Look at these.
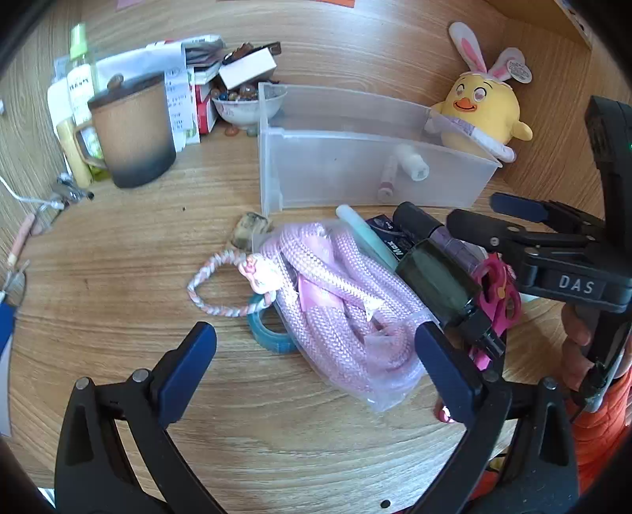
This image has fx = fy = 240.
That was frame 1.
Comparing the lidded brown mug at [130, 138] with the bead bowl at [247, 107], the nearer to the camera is the lidded brown mug.
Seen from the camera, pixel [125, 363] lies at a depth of 4.2 inches.
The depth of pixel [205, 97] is 9.6 inches.
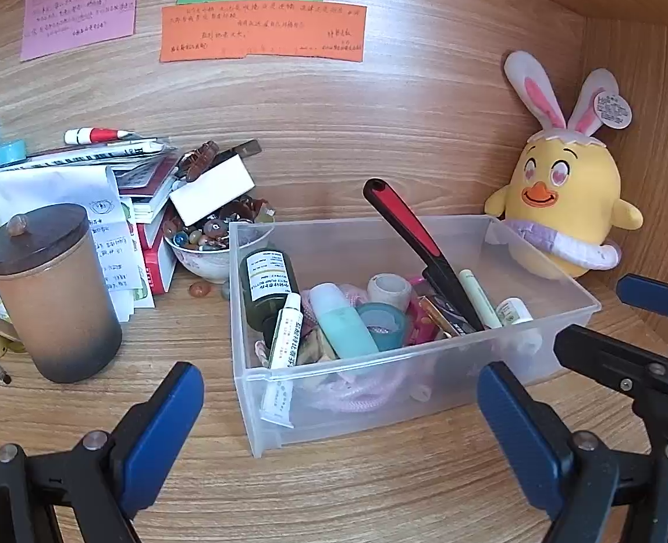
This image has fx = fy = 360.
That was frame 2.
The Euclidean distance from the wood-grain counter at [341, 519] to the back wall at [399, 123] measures 14.8 inches.
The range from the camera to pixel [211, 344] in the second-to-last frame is 3.8 inches.
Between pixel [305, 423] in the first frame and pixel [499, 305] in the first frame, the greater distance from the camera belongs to pixel [499, 305] in the first frame.
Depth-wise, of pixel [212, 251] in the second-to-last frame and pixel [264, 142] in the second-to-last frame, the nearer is pixel [264, 142] in the second-to-last frame.
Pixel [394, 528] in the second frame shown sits 6.1 inches from the camera.
